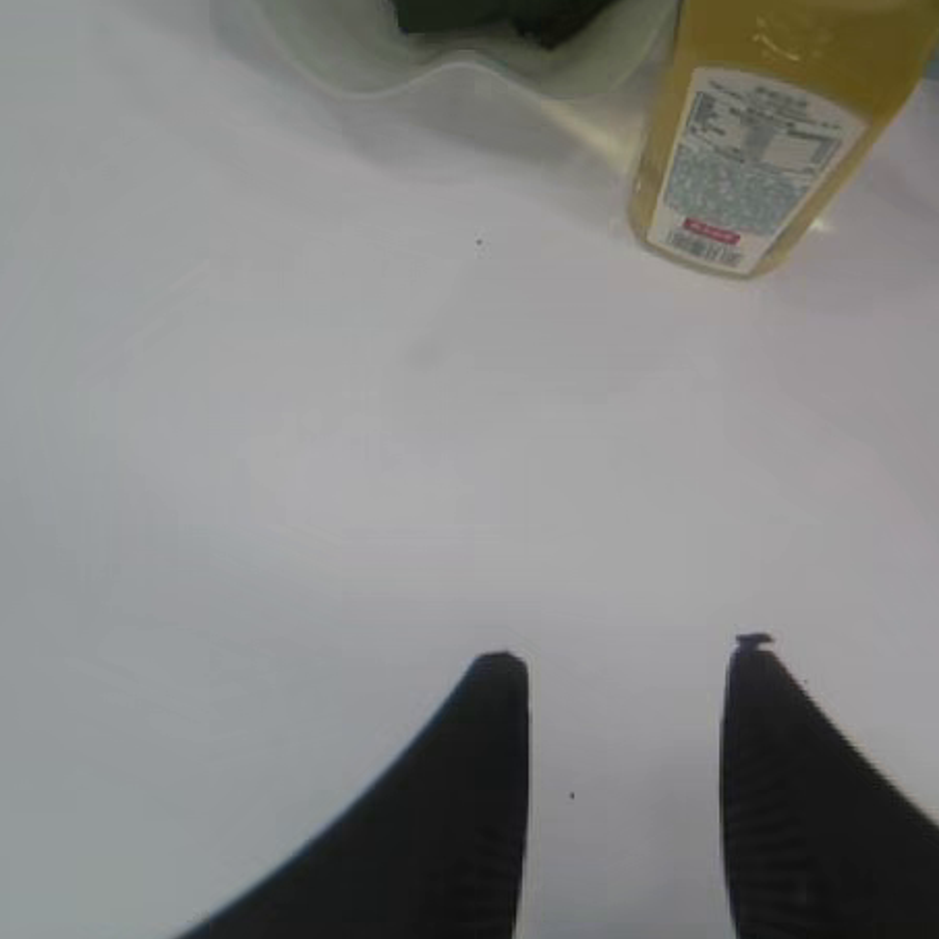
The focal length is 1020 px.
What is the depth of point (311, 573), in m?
0.328
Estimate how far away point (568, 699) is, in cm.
33.1
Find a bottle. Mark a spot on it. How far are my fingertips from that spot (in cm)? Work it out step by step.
Where the fingertips would meet: pixel (627, 726), depth: about 12.0 cm
Bottle: pixel (784, 86), depth: about 23.2 cm
Ahead = object depth - fingertip depth = 23.2 - 12.0 = 11.2 cm
Right of the fingertips: about 3.8 cm
Down from the fingertips: about -11.6 cm
Total distance = sqrt(ahead^2 + right^2 + down^2) = sqrt(11.2^2 + 3.8^2 + (-11.6)^2) = 16.6 cm
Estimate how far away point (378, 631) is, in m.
0.328
